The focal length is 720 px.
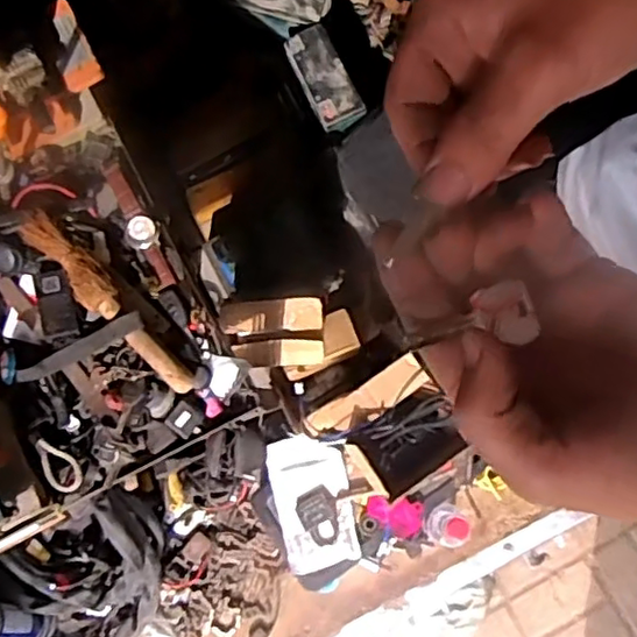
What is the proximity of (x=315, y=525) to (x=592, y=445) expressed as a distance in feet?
2.69

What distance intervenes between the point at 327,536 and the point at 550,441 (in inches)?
32.16

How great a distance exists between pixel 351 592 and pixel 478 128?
45.61 inches

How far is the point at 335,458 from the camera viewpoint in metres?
1.04

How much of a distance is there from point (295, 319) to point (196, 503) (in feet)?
1.58

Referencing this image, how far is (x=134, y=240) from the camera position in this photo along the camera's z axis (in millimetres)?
788

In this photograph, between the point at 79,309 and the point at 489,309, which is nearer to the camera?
the point at 489,309

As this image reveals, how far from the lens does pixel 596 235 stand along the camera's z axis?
0.43 m

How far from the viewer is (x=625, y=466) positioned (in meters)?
0.23

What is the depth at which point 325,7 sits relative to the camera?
121.6 centimetres

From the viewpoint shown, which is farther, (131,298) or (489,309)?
(131,298)

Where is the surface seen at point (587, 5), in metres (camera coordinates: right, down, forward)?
(0.081, -0.095, 0.211)

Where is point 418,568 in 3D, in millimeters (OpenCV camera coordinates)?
(172, 430, 1257)

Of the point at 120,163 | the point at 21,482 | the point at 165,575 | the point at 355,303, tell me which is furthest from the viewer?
the point at 165,575

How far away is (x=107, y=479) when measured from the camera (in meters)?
0.76

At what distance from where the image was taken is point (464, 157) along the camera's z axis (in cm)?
23.6

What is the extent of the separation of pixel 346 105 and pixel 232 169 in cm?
21.9

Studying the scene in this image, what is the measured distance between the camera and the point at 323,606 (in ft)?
4.12

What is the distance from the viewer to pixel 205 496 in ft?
4.02

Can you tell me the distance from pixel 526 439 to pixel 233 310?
694 mm

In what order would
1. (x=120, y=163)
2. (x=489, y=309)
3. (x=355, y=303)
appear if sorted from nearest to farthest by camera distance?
(x=489, y=309) → (x=120, y=163) → (x=355, y=303)

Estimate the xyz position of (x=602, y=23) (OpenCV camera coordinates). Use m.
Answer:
(0.087, -0.090, 0.214)

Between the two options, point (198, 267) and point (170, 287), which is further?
point (198, 267)
